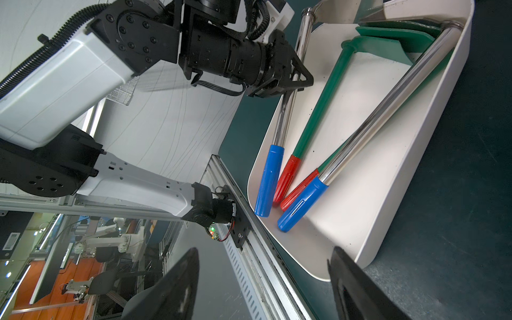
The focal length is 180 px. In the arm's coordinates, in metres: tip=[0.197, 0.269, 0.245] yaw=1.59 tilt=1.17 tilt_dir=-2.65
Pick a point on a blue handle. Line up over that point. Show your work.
Blue handle: pixel (315, 189)
Going straight down, the gripper lands at: (393, 261)
Gap right in the image ≈ -0.067 m
Gap up in the image ≈ 0.095 m
Image right, in the arm's axes = (cos(yaw), sin(yaw)) = (cos(1.59), sin(1.59)) = (-0.019, 1.000)
Image up, in the arm's axes = (-sin(yaw), cos(yaw)) = (-1.000, -0.019)
Move = gap right · image right + gap up · image up = -0.067 · (-0.019, 1.000) + 0.095 · (-1.000, -0.019) = (-0.094, -0.069) m
Goal = tip + move = (0.197, 0.269) + (-0.094, -0.069) = (0.103, 0.200) m
Distance to move = √((-0.094)² + (-0.069)²) = 0.117 m
Lined up already (within 0.02 m)? 0.117 ≥ 0.02, so no
